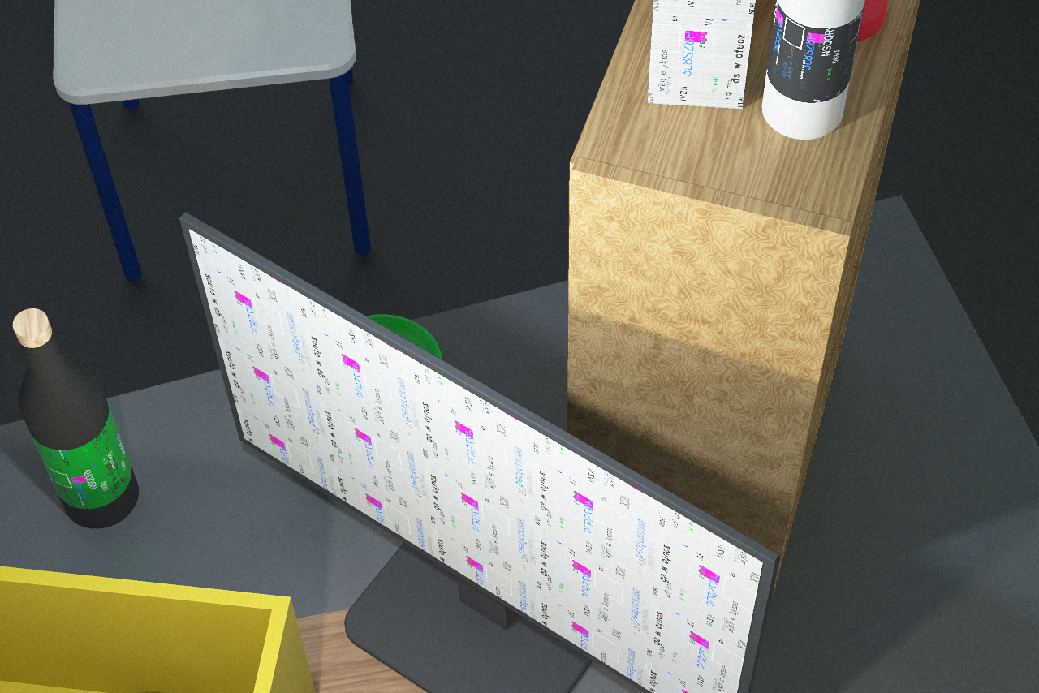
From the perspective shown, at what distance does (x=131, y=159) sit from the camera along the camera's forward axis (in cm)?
317.7

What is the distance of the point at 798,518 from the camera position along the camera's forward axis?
5.955 feet

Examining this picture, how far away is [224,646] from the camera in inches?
62.91

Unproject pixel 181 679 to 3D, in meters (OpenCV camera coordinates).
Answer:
(-0.307, 0.303, 1.671)

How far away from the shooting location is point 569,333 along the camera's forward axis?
151.7cm

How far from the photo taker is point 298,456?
1.712m

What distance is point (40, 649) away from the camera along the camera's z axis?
165.4 cm

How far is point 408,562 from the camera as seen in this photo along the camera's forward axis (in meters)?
1.783

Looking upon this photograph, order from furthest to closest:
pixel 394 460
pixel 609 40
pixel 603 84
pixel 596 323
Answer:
1. pixel 609 40
2. pixel 394 460
3. pixel 596 323
4. pixel 603 84

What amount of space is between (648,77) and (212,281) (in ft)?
1.362

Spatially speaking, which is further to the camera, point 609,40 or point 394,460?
point 609,40

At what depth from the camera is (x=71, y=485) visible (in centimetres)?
175.3

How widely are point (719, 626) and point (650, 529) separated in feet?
0.359

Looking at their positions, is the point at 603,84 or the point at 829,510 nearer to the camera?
the point at 603,84

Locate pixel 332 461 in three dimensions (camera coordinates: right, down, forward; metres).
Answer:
(-0.170, 0.104, 1.670)

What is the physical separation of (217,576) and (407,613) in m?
0.194

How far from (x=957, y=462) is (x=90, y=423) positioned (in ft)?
2.791
